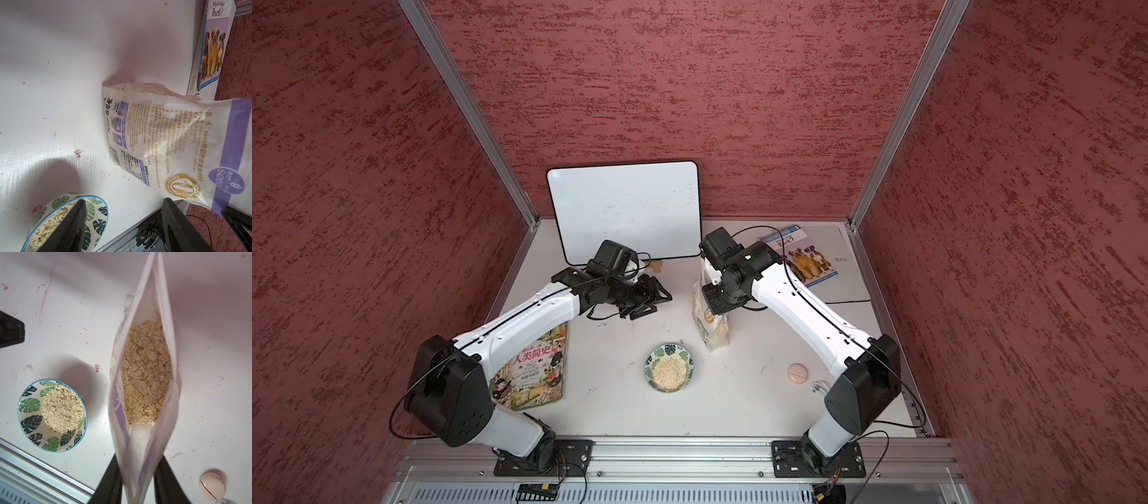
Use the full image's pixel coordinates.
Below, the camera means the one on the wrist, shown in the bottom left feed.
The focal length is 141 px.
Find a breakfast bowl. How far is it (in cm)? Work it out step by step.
Pixel: (30, 404)
Edges: (50, 378), (54, 452)
Apparent span = √((54 - 50)² + (452 - 378)²) = 74 px
True span ≈ 12.2 cm
Depth = focal length × true span / apparent span = 141 × 12.2 / 74 = 23.2 cm
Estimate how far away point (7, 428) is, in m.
0.31
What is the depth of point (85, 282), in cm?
26.1
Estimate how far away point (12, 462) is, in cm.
32.0
